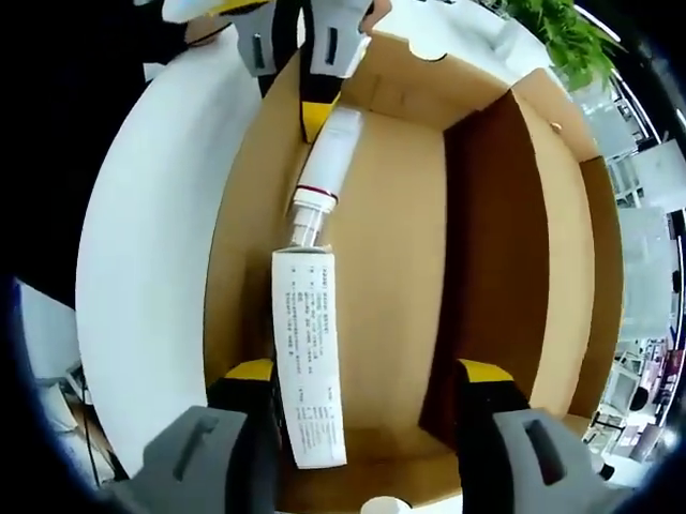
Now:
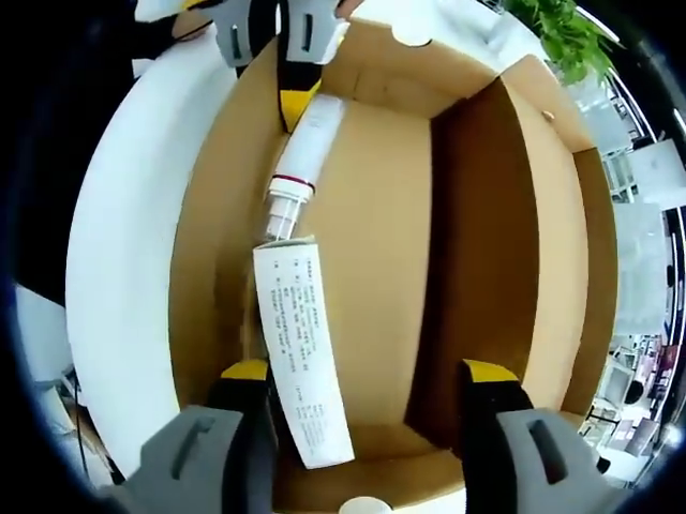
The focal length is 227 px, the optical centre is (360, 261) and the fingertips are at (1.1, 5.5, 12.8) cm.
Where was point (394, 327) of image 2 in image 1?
[408, 332]
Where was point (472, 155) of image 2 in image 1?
[485, 167]
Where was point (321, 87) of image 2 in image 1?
[339, 99]
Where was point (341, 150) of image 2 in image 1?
[361, 161]
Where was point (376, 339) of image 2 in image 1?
[392, 344]
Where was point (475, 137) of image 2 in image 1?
[487, 149]
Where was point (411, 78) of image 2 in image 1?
[426, 91]
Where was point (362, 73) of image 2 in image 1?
[379, 85]
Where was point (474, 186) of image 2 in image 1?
[487, 197]
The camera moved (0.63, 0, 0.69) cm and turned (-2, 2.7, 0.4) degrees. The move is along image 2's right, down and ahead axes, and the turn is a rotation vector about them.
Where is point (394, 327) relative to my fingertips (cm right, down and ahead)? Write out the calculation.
In image 1: (408, 332)
Lens distortion: small
With the camera's turn undone = (408, 332) rotated by (2, -2.7, -0.4) degrees = (397, 323)
Disparity in y = 323 − 327 = -4 px, too small to triangulate
Depth by eye ≈ 16.5 cm
Right of the camera ≈ 2.6 cm
Down from the camera ≈ 5.0 cm
Offset = (right, down, depth) − fingertips = (2.6, 5.0, 16.5) − (1.1, 5.5, 12.8) = (1.5, -0.5, 3.7) cm
Between the fingers? no
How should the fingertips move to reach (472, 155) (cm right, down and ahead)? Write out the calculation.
In image 1: (485, 167)
Lens distortion: too large to triangulate
Depth by eye ≈ 14.8 cm
Right of the camera ≈ 8.7 cm
Down from the camera ≈ -8.3 cm
Offset = (right, down, depth) − fingertips = (8.7, -8.3, 14.8) − (1.1, 5.5, 12.8) = (7.6, -13.8, 2.0) cm
Between the fingers? no
